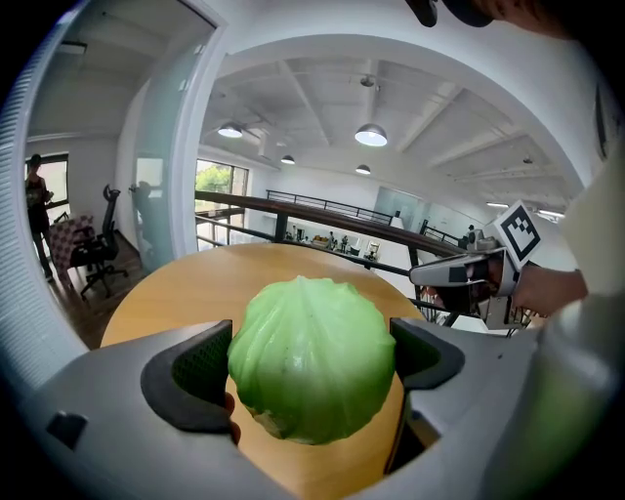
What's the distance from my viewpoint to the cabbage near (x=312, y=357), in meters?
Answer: I'd estimate 0.055 m.
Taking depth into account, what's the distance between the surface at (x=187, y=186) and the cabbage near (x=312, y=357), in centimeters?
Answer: Somewhere around 125.5 cm.
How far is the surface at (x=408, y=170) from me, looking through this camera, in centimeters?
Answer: Maybe 496.3 cm.
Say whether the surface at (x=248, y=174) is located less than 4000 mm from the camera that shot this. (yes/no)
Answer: no
